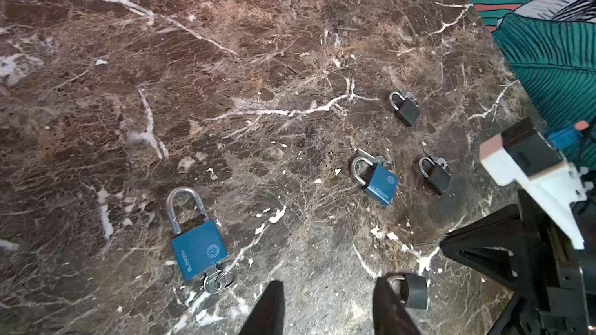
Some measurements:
A graduated filter darkens the photo progressively toward its bottom edge. Which of the smaller blue padlock located at (x=380, y=186) or the dark padlock located at (x=407, y=111) gets darkened more?
A: the dark padlock B: the smaller blue padlock
Answer:
B
If you convert top-origin pixel y to y-up coordinates using y' = height - y, which has the smaller y', the dark padlock located at (x=407, y=111) or the smaller blue padlock located at (x=380, y=186)?
A: the dark padlock B: the smaller blue padlock
Answer:
B
